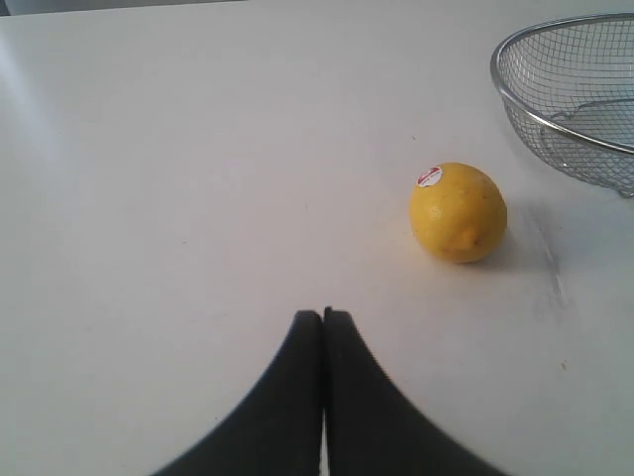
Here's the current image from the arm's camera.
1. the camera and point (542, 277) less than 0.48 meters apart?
yes
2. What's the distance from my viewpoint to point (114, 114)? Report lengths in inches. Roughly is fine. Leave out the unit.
17
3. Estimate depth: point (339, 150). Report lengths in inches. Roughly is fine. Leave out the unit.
15
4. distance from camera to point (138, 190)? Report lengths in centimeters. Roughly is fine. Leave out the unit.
36
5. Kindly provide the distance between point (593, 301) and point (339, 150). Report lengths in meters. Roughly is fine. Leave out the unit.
0.21
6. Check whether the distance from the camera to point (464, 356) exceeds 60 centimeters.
no
